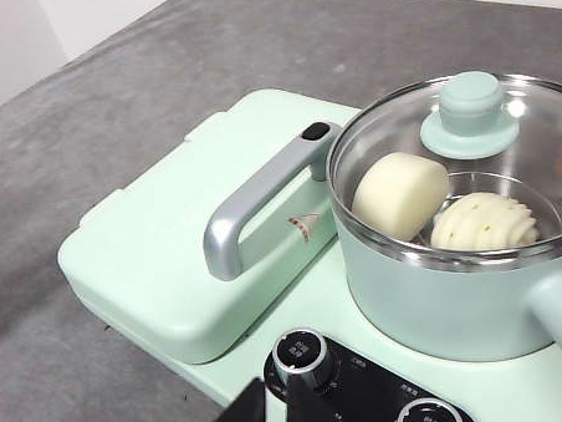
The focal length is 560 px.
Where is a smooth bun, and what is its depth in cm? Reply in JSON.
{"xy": [397, 194], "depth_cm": 33.5}
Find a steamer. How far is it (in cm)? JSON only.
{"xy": [488, 283], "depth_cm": 27.4}
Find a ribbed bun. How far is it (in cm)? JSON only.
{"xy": [485, 223], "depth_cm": 31.3}
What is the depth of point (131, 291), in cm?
37.3
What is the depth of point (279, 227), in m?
0.38
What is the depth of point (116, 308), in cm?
37.9
